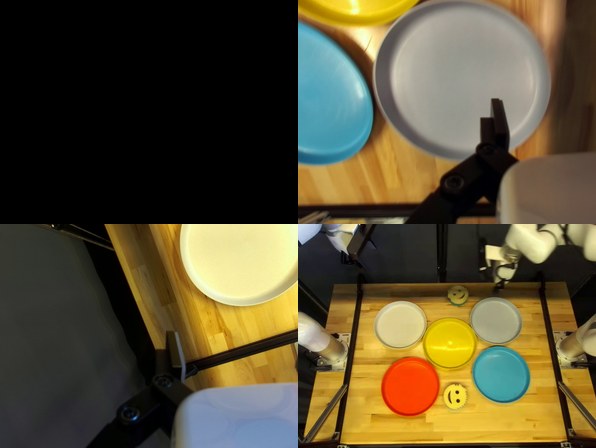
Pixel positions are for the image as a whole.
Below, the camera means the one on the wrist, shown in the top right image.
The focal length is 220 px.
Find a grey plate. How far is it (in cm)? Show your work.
Pixel: (463, 74)
Opposite edges: (373, 80), (550, 80)
Size in the image = 550 - 373 = 177 px
Physical size ≈ 24.8 cm
Distance = focal length · physical size / size in the image = 220 · 24.8 / 177 = 30.8 cm
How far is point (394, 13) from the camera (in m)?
0.282
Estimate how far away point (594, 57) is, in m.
0.307
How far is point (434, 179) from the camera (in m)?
0.412
